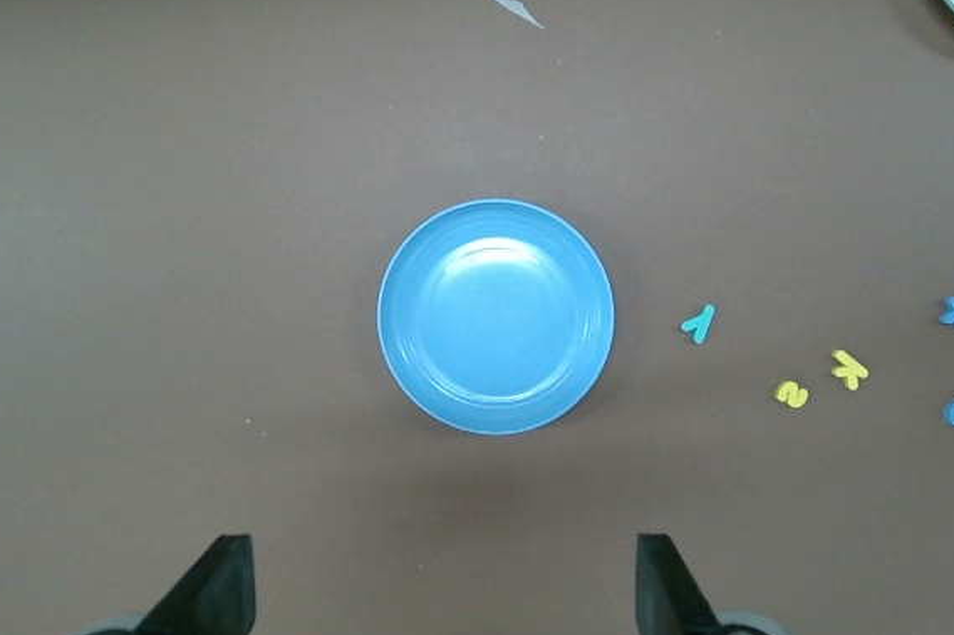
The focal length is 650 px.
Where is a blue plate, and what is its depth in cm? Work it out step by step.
Position in the image: (497, 315)
Edges: (378, 317), (614, 317)
Span in pixels = 614 - 378 = 236 px
Physical span ~ 19.8 cm
Distance = focal length * physical span / span in pixels = 650 * 19.8 / 236 = 54.5 cm
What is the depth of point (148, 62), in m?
0.562
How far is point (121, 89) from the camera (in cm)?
56.4
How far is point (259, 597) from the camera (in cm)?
59.0
